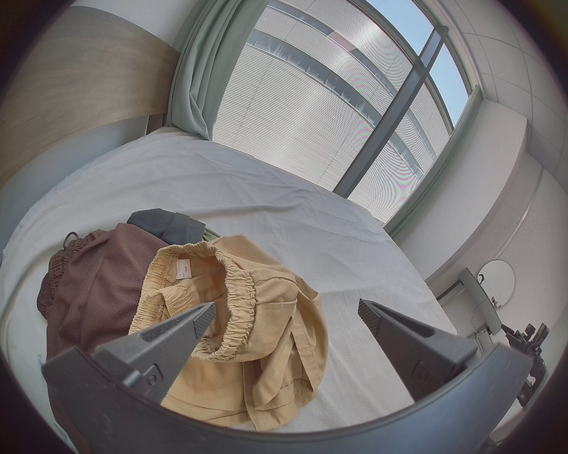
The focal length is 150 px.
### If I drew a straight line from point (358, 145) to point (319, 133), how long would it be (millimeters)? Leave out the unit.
444

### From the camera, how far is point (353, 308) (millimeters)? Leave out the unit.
366

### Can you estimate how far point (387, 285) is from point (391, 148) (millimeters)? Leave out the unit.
1363

